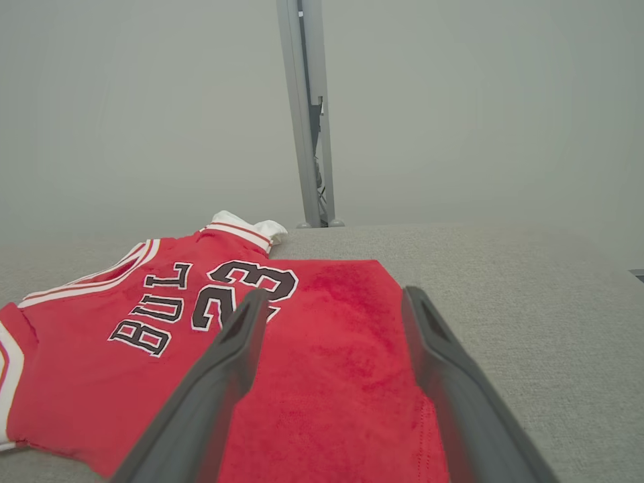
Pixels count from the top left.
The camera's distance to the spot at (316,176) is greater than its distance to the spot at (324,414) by 0.528 m.
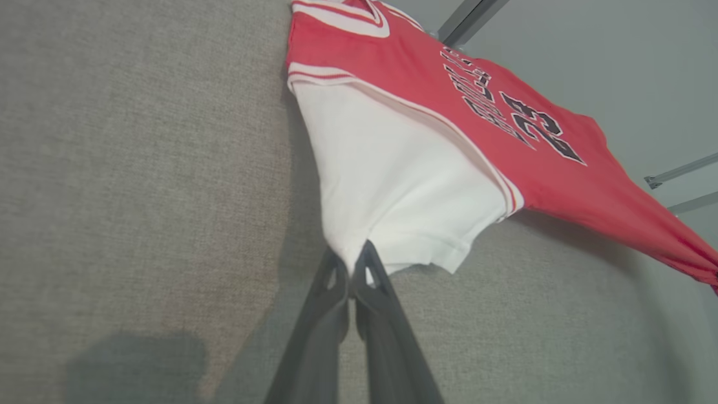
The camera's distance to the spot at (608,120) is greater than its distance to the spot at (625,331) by 0.541 m.
